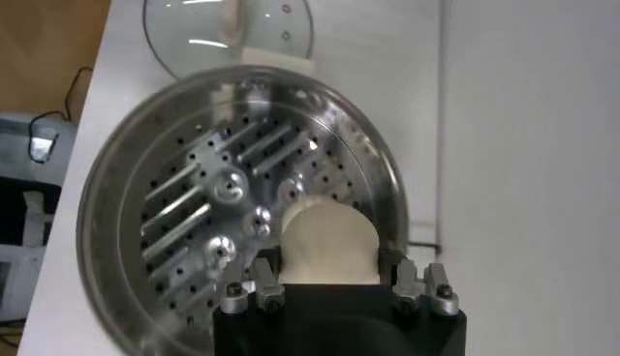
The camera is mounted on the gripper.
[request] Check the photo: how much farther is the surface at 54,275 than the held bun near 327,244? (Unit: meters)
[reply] 0.223 metres.
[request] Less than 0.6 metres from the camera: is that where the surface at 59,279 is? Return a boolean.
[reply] True
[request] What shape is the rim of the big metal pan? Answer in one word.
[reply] Round
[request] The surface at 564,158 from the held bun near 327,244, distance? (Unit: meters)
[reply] 0.316 metres.
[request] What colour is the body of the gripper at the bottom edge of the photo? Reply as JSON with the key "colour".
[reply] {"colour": "black"}
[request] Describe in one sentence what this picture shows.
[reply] A black gripper holds a pale, smooth, bun-like object over a shiny metal pan with holes in its base, with a clear lid lying nearby on a white surface.
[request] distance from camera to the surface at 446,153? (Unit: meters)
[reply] 0.584 metres.
